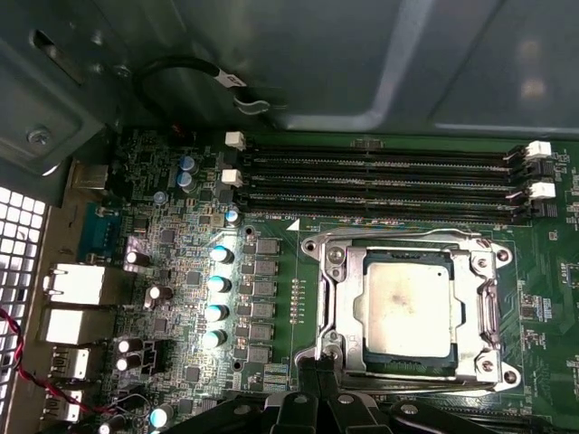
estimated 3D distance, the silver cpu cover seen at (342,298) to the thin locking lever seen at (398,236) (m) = 0.04
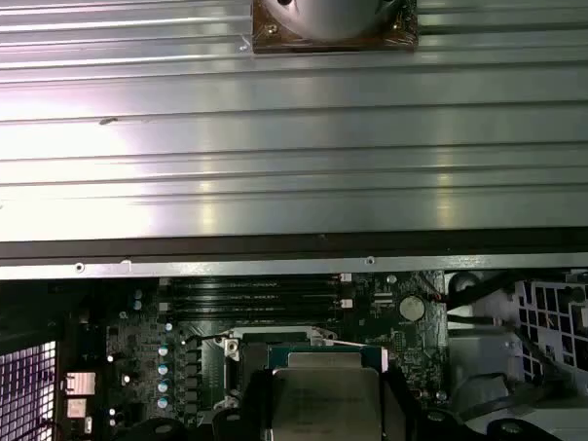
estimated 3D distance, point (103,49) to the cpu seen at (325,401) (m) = 0.40
